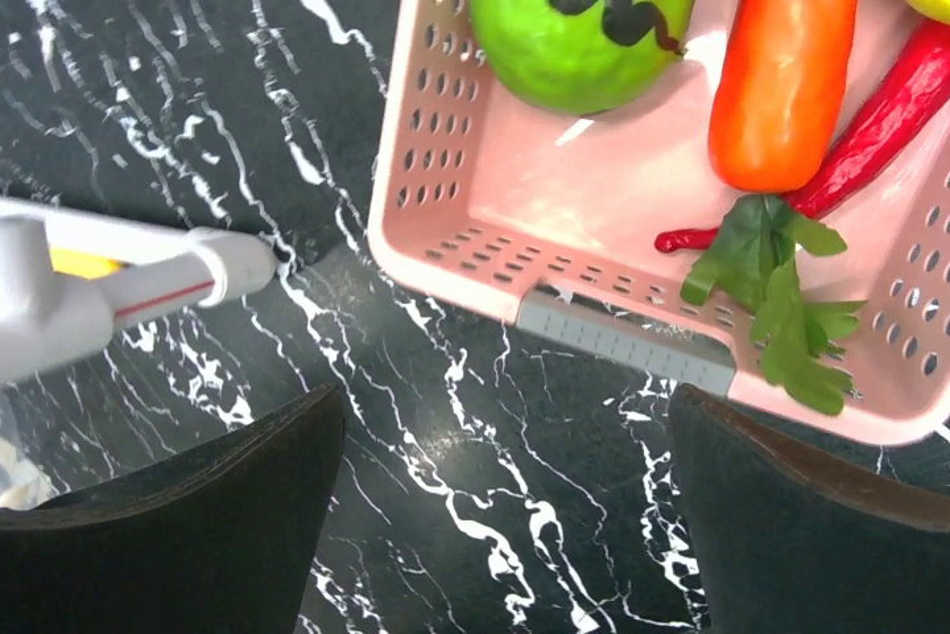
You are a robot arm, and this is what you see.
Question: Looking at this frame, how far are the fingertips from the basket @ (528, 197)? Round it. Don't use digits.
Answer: Fifteen centimetres.

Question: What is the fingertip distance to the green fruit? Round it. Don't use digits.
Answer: Twelve centimetres.

